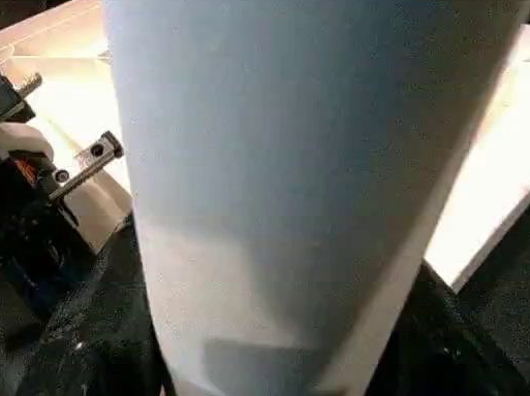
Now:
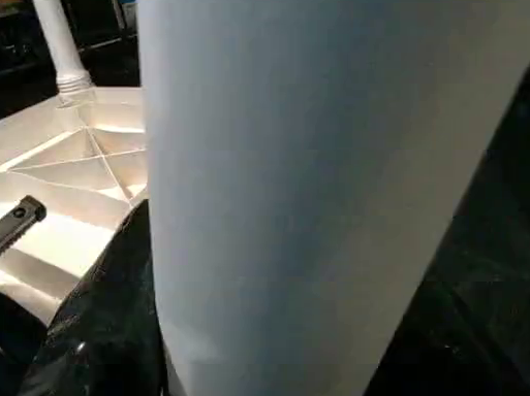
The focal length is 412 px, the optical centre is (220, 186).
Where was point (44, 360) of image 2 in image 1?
on the gripper
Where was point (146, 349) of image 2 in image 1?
on the gripper
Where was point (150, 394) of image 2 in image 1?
on the gripper
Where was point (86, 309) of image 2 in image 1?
on the gripper
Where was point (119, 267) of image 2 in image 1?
on the gripper
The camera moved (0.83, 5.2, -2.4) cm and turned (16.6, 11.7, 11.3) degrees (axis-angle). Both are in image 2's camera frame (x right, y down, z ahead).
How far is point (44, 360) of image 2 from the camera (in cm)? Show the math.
Match in image 1: it moves with the camera, so can't triangulate
Estimated depth: about 6.4 cm
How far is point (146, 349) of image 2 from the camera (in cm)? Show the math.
Match in image 1: it moves with the camera, so can't triangulate
Estimated depth: about 7.0 cm
